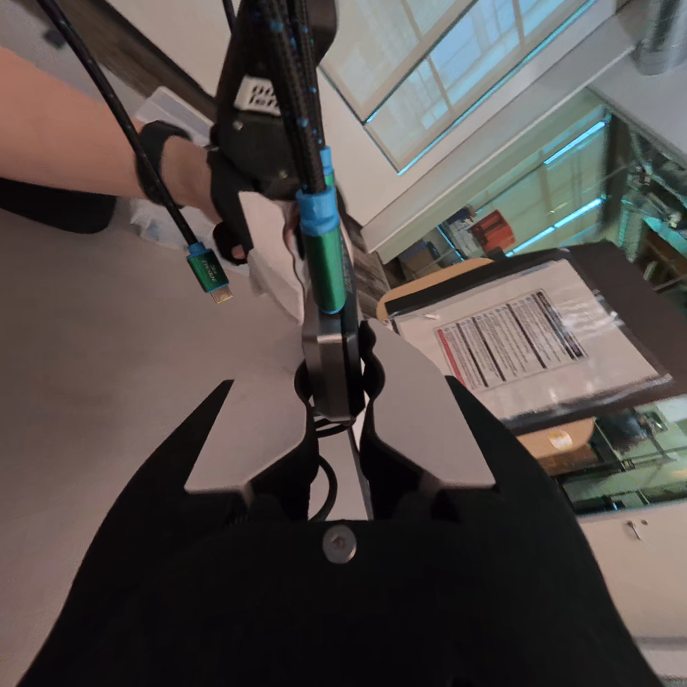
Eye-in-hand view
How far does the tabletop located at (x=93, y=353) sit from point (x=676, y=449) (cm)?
653 centimeters

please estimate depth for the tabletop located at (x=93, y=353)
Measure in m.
0.29 meters

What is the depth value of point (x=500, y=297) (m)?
0.48 meters

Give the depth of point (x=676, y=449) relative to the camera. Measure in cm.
415 centimeters

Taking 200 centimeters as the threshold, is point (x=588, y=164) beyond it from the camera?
yes

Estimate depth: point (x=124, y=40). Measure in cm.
179 centimeters

